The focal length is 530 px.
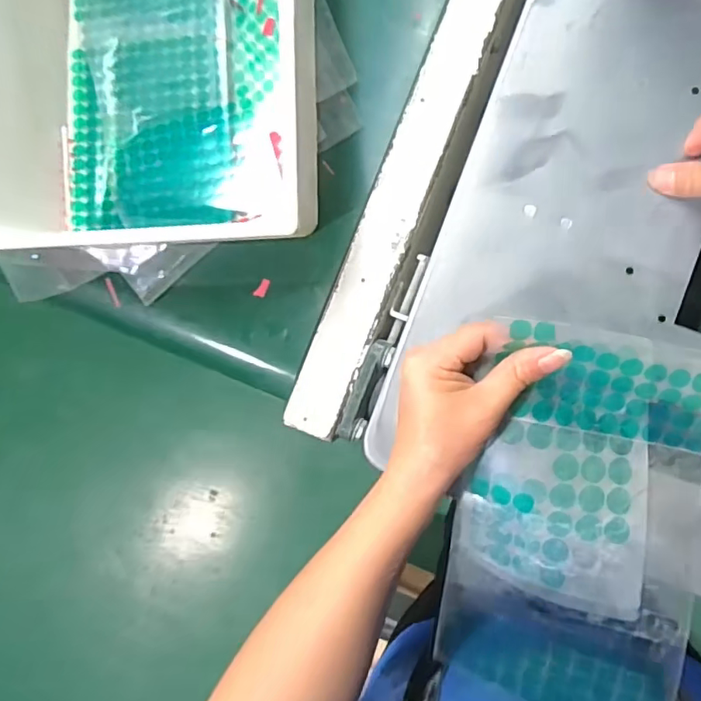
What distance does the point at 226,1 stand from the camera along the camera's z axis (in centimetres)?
48.6

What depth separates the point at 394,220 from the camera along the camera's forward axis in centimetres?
45.7

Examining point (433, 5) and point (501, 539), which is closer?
point (501, 539)

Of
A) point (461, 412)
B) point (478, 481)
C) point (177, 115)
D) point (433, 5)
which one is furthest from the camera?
point (177, 115)

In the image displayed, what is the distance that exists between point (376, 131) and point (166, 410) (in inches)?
67.90

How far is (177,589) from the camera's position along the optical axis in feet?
4.47

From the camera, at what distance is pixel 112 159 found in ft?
1.66

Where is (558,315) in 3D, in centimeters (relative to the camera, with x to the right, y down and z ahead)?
(13.0, -2.2, 31.1)

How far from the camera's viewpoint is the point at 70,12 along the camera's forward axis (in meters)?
0.52

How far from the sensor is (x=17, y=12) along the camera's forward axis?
48.5 cm

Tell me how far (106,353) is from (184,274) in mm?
1422

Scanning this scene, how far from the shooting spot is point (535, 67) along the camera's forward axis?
31.1 centimetres

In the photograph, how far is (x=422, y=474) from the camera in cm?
27.6

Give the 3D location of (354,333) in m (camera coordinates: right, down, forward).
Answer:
(0.008, -0.017, 0.466)

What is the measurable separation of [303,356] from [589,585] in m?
0.29

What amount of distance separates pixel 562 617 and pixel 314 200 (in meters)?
0.36

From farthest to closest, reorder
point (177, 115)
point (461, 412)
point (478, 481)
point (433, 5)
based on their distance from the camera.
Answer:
1. point (177, 115)
2. point (433, 5)
3. point (478, 481)
4. point (461, 412)

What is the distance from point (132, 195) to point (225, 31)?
0.554ft

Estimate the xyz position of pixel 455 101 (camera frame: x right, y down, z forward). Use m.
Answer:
(0.092, -0.216, 0.437)

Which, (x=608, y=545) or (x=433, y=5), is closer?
(x=608, y=545)

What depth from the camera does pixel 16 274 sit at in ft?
1.73

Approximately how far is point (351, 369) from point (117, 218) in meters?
0.24

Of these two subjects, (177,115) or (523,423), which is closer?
(523,423)
